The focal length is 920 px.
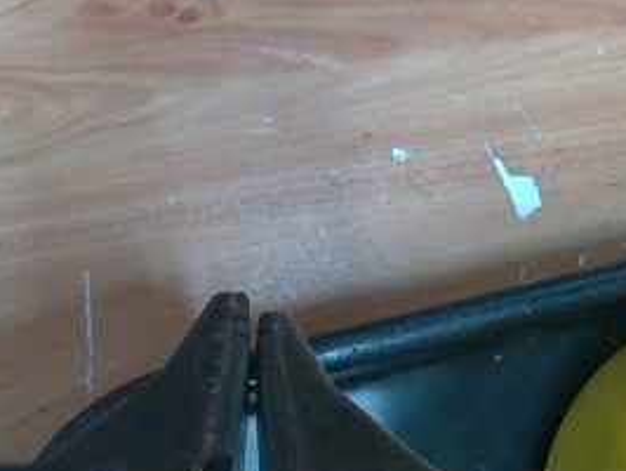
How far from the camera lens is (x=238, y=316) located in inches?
5.70

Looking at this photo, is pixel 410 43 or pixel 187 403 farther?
pixel 410 43

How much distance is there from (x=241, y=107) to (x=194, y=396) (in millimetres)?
86

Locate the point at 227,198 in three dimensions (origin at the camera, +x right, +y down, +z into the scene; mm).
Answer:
(-17, -7, 176)

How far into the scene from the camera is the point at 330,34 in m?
0.183

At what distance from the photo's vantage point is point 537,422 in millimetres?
195

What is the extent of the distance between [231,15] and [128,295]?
57 mm

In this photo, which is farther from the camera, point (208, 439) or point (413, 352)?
point (413, 352)

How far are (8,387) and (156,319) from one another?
29 millimetres

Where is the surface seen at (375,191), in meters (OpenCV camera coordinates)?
(0.012, -0.009, 0.186)

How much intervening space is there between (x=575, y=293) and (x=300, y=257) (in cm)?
5.4

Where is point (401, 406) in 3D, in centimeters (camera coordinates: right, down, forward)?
(1.7, 3.4, 18.4)

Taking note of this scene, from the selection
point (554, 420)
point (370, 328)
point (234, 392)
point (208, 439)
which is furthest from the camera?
point (554, 420)

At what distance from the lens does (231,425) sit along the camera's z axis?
4.14 inches

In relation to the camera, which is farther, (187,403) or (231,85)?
(231,85)

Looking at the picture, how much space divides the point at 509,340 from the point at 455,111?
0.048m

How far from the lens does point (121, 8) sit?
169 mm

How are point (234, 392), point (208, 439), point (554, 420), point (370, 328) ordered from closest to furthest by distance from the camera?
1. point (208, 439)
2. point (234, 392)
3. point (370, 328)
4. point (554, 420)

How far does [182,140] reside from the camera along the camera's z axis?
173mm

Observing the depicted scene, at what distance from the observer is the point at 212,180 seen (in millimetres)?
175

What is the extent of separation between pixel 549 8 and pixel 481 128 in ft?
0.102

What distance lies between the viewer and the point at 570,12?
0.200 meters

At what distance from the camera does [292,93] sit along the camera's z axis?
0.180 m
